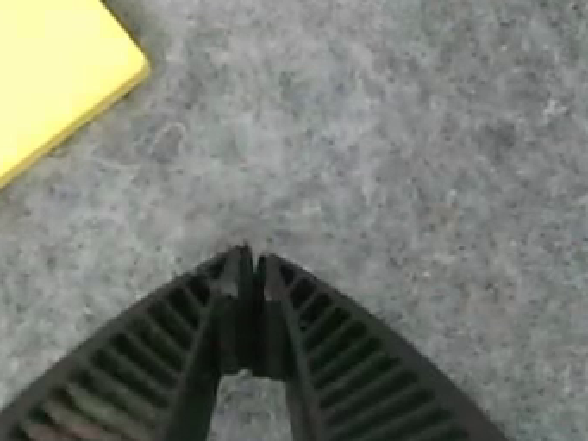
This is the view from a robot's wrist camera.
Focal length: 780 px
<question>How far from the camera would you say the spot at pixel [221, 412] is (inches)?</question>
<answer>Roughly 5.2 inches.</answer>
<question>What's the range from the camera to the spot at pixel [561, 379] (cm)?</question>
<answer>Roughly 14.1 centimetres.</answer>
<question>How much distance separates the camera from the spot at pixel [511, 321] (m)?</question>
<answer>Roughly 0.140 metres.</answer>
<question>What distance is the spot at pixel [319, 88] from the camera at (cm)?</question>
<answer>Roughly 13.5 centimetres.</answer>
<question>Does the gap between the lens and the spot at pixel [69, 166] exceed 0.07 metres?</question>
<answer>Yep.</answer>
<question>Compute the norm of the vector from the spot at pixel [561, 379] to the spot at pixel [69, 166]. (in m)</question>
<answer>Roughly 0.092 metres.</answer>
